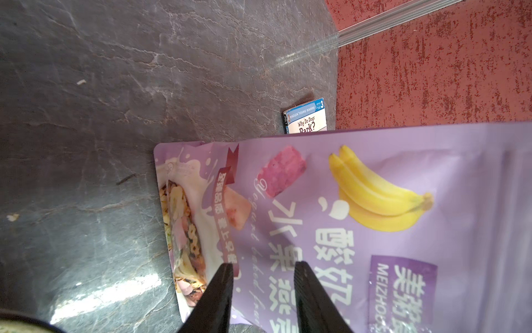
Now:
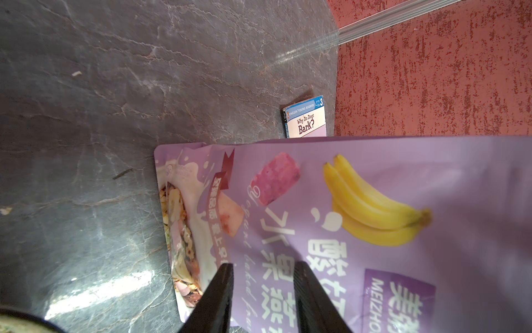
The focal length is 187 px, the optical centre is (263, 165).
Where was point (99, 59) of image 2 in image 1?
[103, 67]
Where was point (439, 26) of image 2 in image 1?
[438, 27]
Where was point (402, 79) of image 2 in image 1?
[403, 80]
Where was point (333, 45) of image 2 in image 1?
[333, 48]
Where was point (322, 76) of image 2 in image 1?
[322, 78]
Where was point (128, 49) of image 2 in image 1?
[130, 57]
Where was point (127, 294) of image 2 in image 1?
[131, 298]
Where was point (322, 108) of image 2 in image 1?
[322, 110]
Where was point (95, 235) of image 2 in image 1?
[99, 240]
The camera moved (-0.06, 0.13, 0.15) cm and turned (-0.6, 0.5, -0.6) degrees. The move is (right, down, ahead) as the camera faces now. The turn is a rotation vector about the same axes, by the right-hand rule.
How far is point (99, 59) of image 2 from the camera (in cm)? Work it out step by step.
In image 1: (103, 67)
Lens distortion: small, but non-square pixels can throw off triangulation
Depth by eye ≈ 13.8 cm
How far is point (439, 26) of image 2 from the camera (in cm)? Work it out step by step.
In image 1: (438, 27)
Lens distortion: small, but non-square pixels can throw off triangulation
Depth by eye ≈ 50.1 cm
